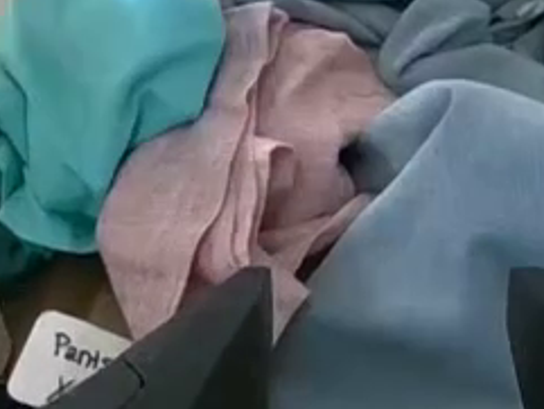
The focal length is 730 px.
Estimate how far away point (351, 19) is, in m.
0.355
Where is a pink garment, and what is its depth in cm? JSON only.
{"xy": [231, 199], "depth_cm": 29.3}
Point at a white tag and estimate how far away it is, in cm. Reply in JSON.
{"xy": [71, 349], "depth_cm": 27.5}
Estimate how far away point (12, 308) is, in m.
0.375
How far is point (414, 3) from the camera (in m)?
0.369
